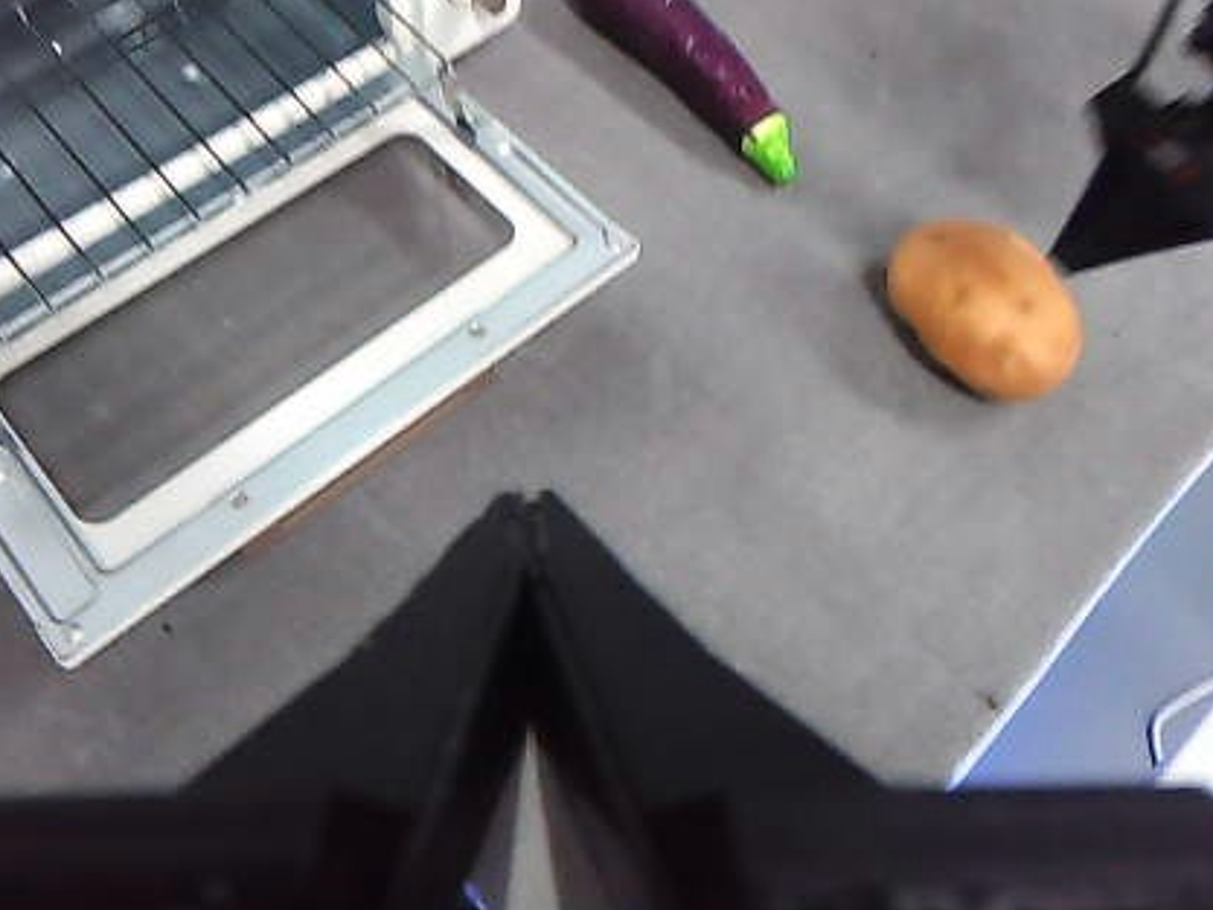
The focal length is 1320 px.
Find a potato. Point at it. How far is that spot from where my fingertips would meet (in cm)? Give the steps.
Where the fingertips would meet: pixel (536, 586), depth: about 12.3 cm
Potato: pixel (990, 309), depth: about 56.6 cm
Forward = object depth - fingertip depth = 56.6 - 12.3 = 44.3 cm
Right of the fingertips: about 19.8 cm
Down from the fingertips: about -1.3 cm
Distance = sqrt(forward^2 + right^2 + down^2) = sqrt(44.3^2 + 19.8^2 + (-1.3)^2) = 48.5 cm
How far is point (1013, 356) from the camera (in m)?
0.565
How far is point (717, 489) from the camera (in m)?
0.574
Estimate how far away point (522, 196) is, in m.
0.603
